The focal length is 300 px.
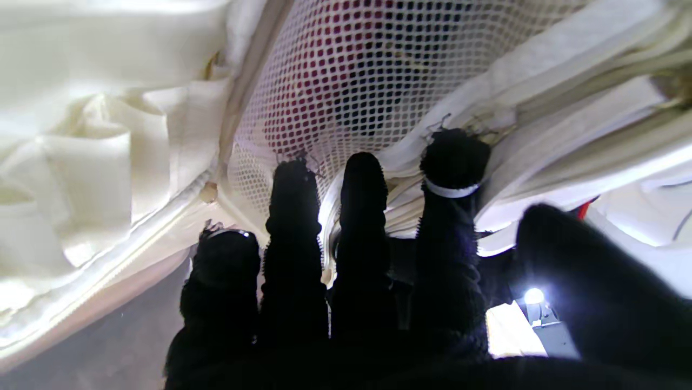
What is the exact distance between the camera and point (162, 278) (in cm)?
49.4

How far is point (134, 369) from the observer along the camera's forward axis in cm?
40.2

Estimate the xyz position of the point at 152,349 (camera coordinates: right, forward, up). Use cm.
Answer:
(-28.2, 42.6, -22.5)

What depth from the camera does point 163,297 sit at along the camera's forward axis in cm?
47.6

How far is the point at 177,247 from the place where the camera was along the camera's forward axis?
1.606ft

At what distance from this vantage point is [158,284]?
1.587 feet

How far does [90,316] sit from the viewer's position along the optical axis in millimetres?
406

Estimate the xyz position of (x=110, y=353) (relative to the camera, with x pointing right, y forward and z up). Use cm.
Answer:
(-32.2, 39.7, -21.8)

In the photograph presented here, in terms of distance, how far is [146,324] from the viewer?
1.449ft

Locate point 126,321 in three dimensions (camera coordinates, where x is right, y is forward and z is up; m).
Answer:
(-0.323, 0.429, -0.187)

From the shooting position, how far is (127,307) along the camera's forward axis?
0.441 meters

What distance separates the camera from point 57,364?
361 mm
